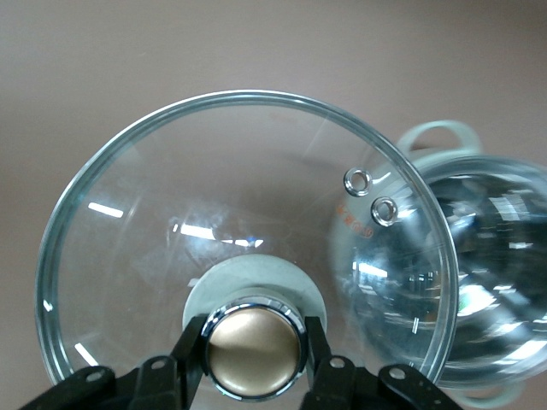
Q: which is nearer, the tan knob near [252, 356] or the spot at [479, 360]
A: the tan knob near [252, 356]
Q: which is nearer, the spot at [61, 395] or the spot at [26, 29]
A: the spot at [61, 395]
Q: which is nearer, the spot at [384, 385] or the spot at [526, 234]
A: the spot at [384, 385]
